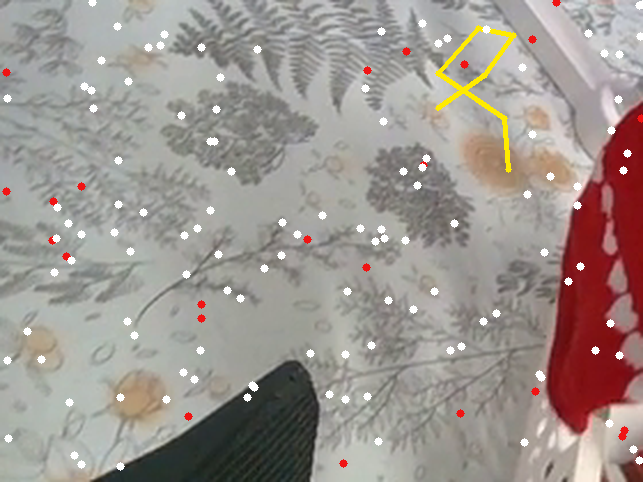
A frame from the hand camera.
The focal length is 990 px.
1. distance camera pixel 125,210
42 cm
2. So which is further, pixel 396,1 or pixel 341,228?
pixel 396,1
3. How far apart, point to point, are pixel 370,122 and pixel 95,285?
17 cm
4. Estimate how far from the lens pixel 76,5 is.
47 cm
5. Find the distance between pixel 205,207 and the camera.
43 cm
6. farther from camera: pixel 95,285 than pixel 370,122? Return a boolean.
false
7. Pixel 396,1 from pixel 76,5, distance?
18 cm
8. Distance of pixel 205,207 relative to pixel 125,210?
3 cm
